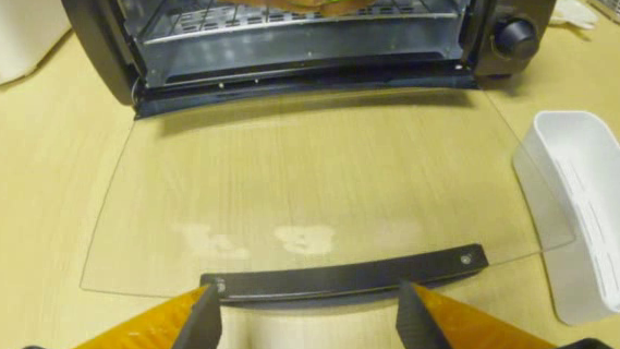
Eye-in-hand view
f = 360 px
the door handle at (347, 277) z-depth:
17.2 cm
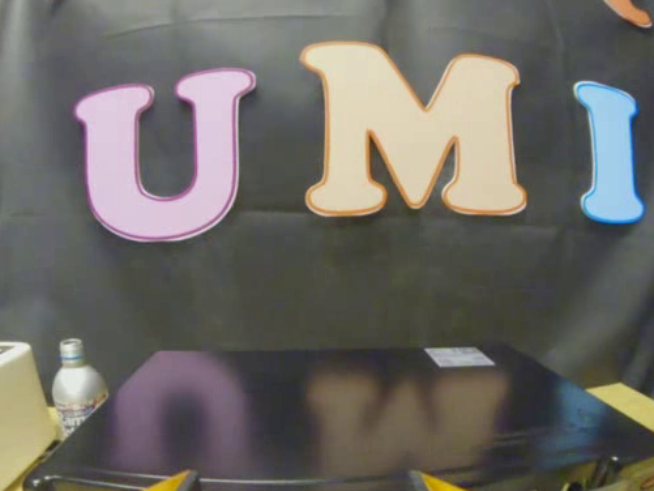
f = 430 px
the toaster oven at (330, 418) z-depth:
20.7 cm
